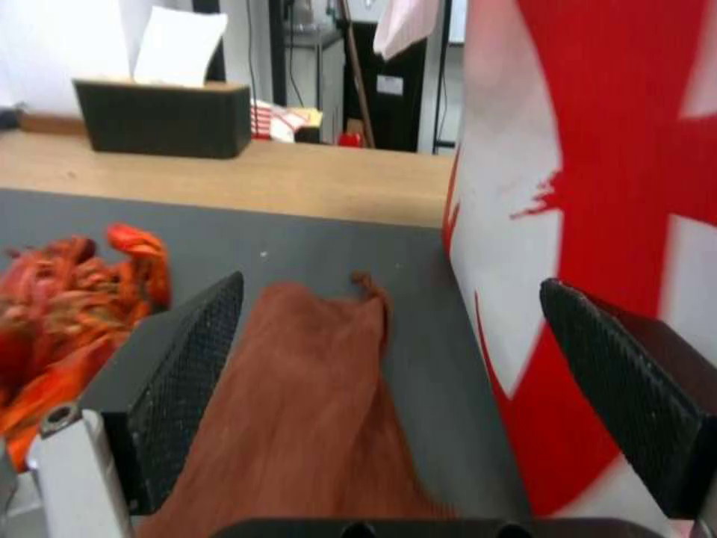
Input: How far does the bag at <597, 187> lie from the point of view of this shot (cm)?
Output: 13.3 cm
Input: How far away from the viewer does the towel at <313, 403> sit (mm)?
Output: 193 mm
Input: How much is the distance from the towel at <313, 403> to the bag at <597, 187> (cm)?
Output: 14.7 cm
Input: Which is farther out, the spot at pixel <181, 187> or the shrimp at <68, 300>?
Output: the spot at pixel <181, 187>
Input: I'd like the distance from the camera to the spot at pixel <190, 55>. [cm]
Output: 60.7 cm
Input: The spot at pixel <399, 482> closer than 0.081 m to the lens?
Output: no
